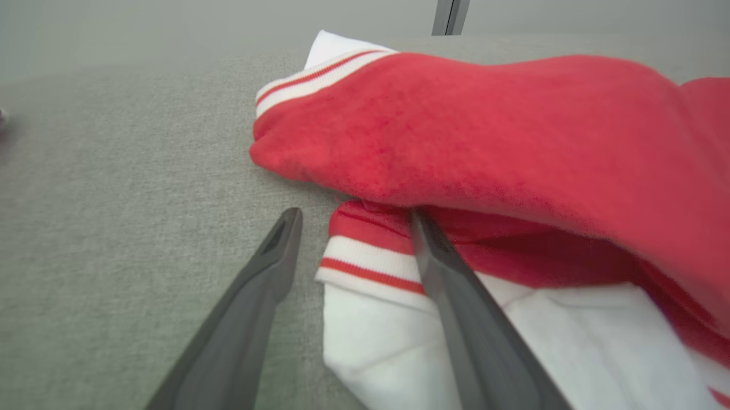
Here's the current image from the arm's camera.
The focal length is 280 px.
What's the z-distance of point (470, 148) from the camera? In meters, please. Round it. 0.08
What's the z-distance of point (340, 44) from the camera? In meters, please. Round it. 0.17
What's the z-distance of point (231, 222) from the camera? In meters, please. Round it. 0.11
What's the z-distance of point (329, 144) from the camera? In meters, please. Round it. 0.10
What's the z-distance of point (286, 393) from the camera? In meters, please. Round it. 0.08
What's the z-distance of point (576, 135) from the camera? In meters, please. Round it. 0.07
